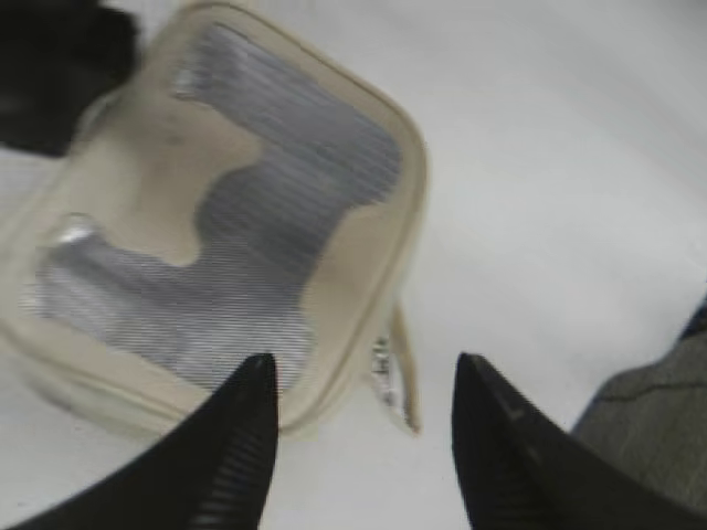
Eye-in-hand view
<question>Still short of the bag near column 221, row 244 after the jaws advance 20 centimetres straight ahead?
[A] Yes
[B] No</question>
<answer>B</answer>
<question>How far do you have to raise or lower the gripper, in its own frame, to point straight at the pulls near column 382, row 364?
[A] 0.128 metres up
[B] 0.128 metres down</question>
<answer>B</answer>
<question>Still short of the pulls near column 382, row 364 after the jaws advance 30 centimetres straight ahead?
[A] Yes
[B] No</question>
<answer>B</answer>
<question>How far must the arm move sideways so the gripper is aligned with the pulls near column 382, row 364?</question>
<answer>0.015 metres to the right</answer>
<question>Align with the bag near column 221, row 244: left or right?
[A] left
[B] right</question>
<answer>A</answer>
